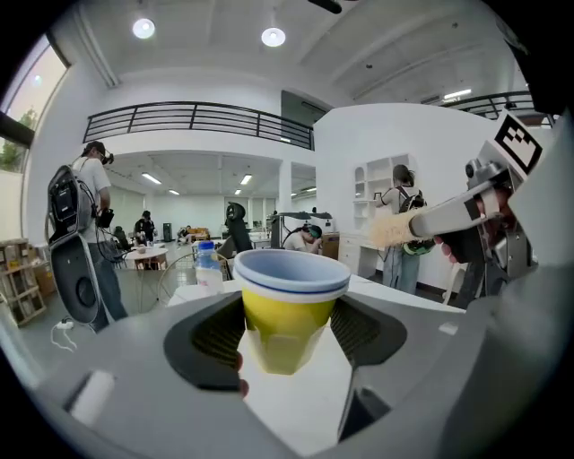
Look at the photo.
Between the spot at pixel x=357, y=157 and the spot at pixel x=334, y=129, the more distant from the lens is the spot at pixel x=334, y=129.
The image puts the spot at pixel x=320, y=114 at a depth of 4.78 m.
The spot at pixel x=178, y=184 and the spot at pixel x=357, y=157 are 5.79 m apart.
